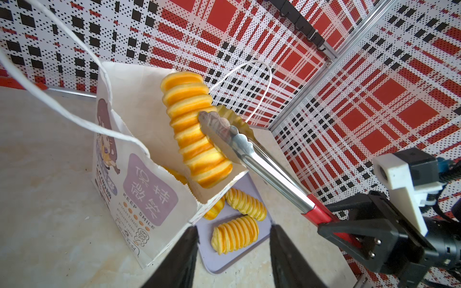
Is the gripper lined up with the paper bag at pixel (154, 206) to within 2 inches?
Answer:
No.
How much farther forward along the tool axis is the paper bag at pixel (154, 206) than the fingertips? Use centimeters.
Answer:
Roughly 8.7 centimeters.
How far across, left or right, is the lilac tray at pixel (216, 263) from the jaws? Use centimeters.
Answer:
Left by 3.8 centimeters.
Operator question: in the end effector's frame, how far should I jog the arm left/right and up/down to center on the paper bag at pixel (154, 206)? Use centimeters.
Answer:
Left by 9.8 centimeters, down by 7.0 centimeters.
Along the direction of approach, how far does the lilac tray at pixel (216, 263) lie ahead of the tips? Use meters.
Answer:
Roughly 0.161 meters.
